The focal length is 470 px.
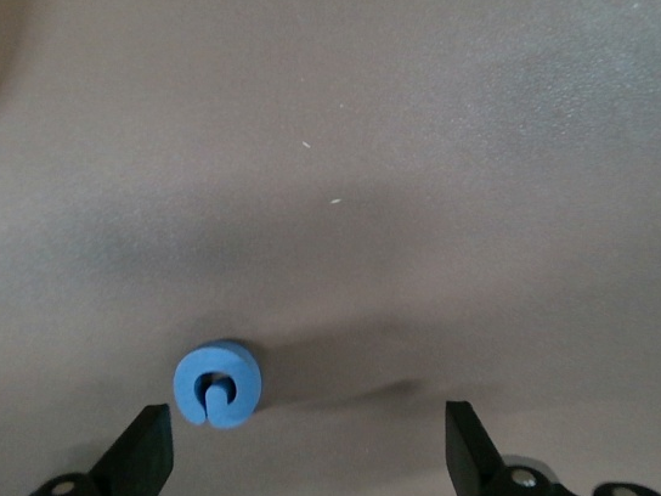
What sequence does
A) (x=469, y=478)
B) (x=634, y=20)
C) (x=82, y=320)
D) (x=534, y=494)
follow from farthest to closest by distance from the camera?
1. (x=82, y=320)
2. (x=634, y=20)
3. (x=469, y=478)
4. (x=534, y=494)

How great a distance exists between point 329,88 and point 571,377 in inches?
5.18

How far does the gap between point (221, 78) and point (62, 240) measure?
8.5 centimetres

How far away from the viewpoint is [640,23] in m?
0.144

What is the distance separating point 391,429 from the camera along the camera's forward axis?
17.5 cm

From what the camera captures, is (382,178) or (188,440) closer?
(382,178)

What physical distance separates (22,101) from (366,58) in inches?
4.88

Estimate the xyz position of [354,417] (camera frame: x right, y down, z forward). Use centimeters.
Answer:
(0.9, 6.3, 17.5)

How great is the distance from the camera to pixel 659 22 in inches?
5.66

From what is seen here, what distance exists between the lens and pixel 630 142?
150 mm

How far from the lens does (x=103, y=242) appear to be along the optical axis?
0.572ft

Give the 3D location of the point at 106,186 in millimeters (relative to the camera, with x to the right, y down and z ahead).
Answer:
(-81, -22, 171)

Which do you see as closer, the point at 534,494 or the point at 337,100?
the point at 534,494

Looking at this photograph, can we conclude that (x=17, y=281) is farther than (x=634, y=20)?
Yes

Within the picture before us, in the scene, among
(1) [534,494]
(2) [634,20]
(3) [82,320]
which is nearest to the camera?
(1) [534,494]

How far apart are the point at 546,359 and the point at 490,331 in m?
0.022

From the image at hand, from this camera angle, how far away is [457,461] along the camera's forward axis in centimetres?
13.3

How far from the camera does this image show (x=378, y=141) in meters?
0.158

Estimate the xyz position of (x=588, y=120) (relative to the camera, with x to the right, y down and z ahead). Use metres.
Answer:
(0.085, -0.042, 0.150)

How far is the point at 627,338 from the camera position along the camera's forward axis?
16.1 cm

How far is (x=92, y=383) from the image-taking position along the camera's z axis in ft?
0.605

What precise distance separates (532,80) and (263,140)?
0.092 meters

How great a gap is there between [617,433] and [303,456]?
0.378ft
